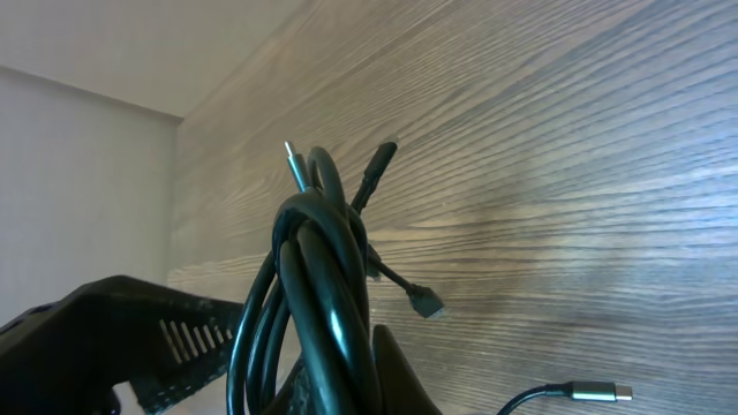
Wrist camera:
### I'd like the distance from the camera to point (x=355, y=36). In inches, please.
18.7 inches.

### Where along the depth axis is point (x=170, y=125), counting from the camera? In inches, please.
38.7 inches.

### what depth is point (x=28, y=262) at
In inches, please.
29.7 inches.

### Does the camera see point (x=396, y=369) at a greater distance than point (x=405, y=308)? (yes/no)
No.

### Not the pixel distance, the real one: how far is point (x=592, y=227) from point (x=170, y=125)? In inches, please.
40.0 inches.

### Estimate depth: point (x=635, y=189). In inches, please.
9.5 inches.

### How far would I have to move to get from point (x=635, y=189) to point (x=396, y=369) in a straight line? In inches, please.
9.7 inches.

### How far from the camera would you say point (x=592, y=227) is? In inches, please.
10.2 inches.

